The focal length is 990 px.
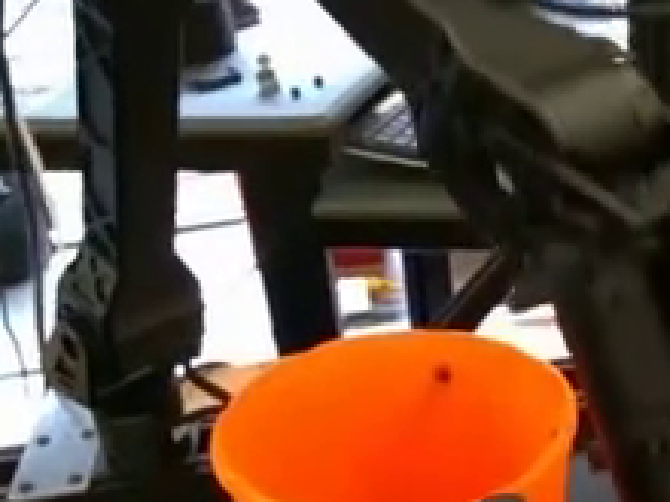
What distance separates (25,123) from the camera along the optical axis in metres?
1.008

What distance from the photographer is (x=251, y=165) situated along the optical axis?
994 millimetres

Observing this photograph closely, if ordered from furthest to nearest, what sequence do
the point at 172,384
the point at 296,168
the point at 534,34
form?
the point at 296,168
the point at 172,384
the point at 534,34

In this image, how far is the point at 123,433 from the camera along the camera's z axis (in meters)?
0.657

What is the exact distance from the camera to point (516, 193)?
12.92 inches

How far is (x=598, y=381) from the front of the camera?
317 millimetres

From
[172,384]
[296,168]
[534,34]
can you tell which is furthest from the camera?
[296,168]

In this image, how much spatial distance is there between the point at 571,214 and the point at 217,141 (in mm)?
701

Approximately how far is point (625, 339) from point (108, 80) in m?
0.321

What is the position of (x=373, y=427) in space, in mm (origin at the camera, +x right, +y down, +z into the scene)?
(21, 96, 537)

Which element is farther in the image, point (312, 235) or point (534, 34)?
point (312, 235)

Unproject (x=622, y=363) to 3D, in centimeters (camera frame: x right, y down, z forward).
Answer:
(9.3, 3.6, 30.8)

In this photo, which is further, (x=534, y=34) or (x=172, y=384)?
(x=172, y=384)

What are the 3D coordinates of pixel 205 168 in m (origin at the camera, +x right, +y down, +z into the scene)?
(-0.116, -0.075, 1.001)

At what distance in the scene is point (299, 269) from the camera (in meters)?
1.036

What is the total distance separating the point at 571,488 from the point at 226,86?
61.5 centimetres

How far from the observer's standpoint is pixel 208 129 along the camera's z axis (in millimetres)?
985

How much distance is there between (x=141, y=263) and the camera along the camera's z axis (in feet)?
1.980

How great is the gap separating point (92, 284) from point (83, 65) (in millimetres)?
134

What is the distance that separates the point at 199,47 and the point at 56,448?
1.884ft

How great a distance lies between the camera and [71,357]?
64.2cm
